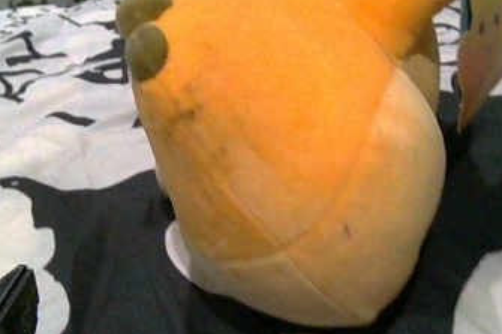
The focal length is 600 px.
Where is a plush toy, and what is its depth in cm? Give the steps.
Position in the image: (285, 75)
Edge pixels: (134, 89), (437, 129)
Apparent span = √((437 − 134)² + (129 − 89)²) = 306 px
True span ≈ 9.7 cm
Depth = focal length × true span / apparent span = 600 × 9.7 / 306 = 19.0 cm
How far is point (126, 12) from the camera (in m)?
0.208
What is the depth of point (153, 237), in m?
0.276
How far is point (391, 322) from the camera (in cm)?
20.7
